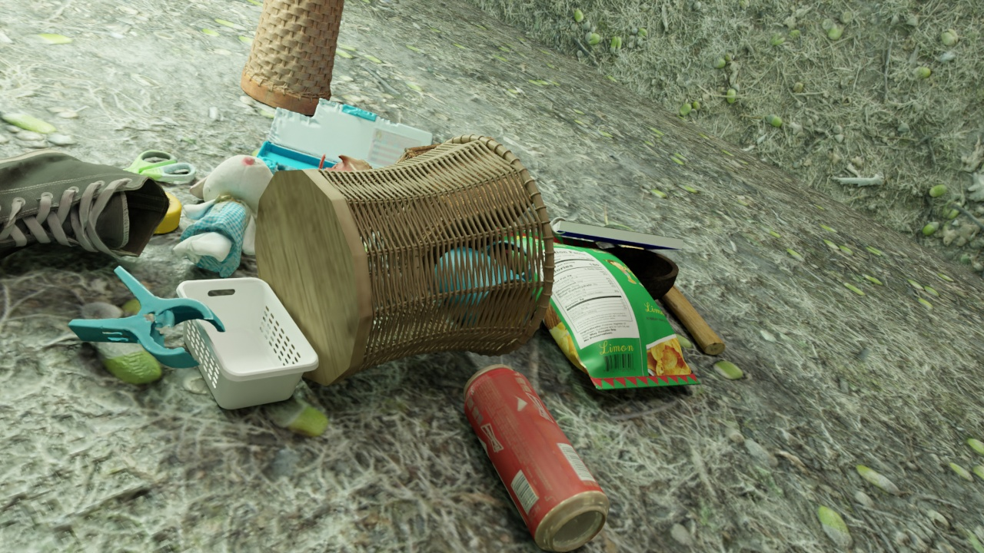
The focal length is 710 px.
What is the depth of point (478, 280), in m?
0.771
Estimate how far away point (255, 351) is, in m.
0.578
